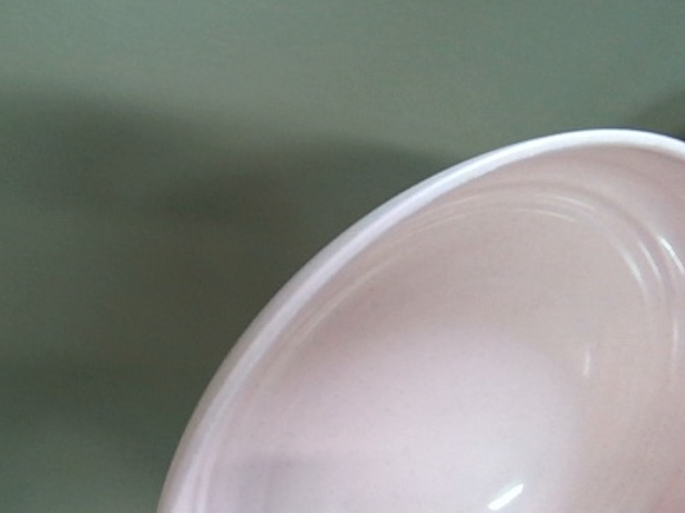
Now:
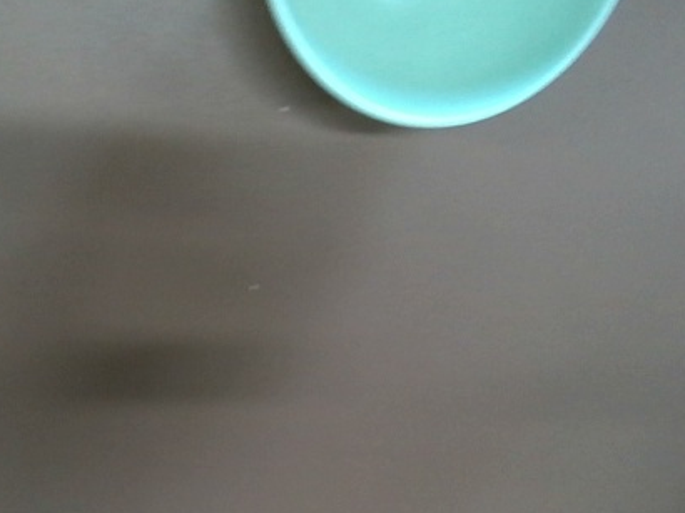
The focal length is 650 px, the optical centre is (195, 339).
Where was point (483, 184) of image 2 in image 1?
out of view
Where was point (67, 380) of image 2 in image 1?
out of view
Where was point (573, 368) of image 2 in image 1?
[229, 209]
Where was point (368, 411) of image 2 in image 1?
out of view
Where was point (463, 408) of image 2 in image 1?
[83, 252]
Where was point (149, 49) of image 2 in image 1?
out of view
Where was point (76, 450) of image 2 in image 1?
out of view
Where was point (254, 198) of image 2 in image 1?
out of view
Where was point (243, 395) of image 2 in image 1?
out of view
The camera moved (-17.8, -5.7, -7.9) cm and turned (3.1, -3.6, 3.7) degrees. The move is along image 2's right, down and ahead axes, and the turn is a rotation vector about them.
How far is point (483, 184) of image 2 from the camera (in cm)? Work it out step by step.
Match in image 1: out of view, so can't triangulate
Depth by eye: about 30.7 cm
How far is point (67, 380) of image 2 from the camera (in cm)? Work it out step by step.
Match in image 1: out of view, so can't triangulate
Depth by eye: about 32.4 cm
